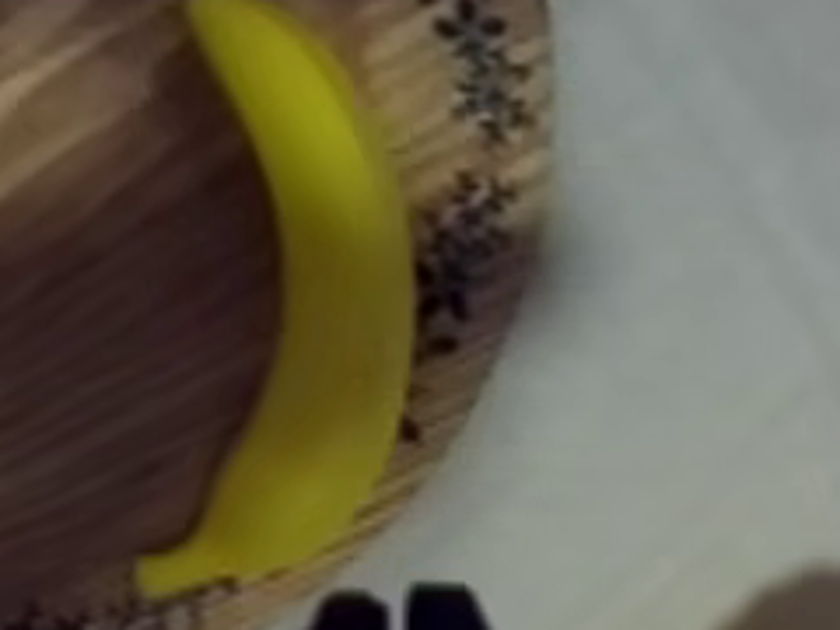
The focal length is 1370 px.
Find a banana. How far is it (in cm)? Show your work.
Pixel: (299, 477)
Edge pixels: (265, 571), (312, 38)
Apparent span = √((312 - 265)² + (571 - 38)²) = 535 px
Real span ≈ 12.4 cm
Distance from the camera = focal length · real span / apparent span = 1370 · 12.4 / 535 = 31.8 cm
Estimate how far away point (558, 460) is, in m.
0.36
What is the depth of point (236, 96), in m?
0.31
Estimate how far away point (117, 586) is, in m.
0.33
